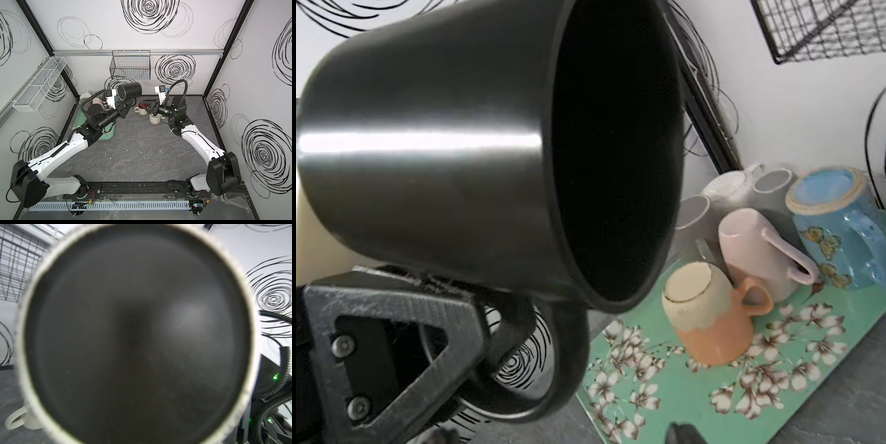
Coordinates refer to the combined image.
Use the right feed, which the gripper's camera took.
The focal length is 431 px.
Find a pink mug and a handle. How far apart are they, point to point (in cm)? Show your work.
Pink mug: at (759, 244), depth ≈ 53.2 cm
Handle: at (561, 371), depth ≈ 12.2 cm
Offset in the image plane ≈ 24.4 cm
Depth offset = 53.2 - 12.2 = 41.0 cm
Distance = √(offset in the image plane² + depth offset²) = √(24.4² + 41.0²) = 47.7 cm
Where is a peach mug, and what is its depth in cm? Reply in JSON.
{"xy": [713, 310], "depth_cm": 50.5}
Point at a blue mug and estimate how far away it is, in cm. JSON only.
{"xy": [840, 230], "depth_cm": 47.2}
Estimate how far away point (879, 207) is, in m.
0.609
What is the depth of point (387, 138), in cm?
9.7
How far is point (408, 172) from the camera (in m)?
0.095
